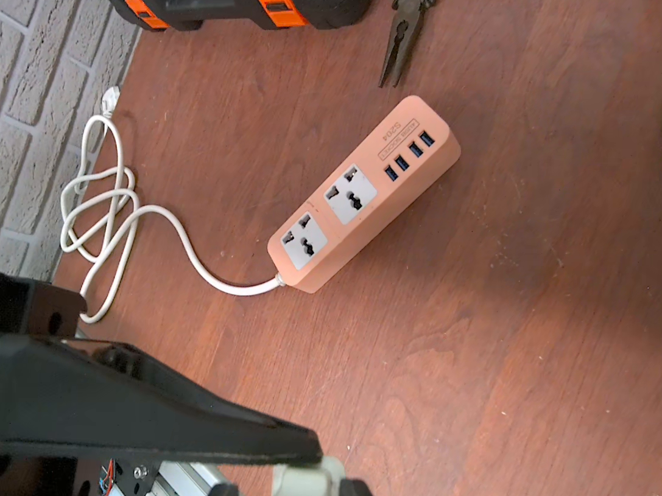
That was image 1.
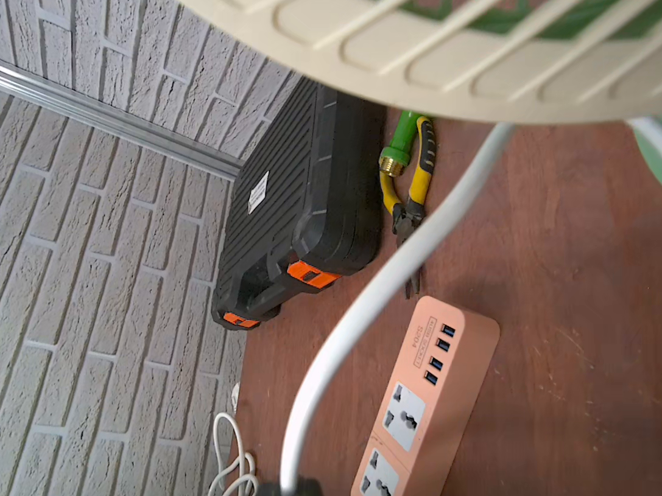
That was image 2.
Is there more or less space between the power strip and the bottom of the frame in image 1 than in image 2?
more
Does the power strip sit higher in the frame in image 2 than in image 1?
no
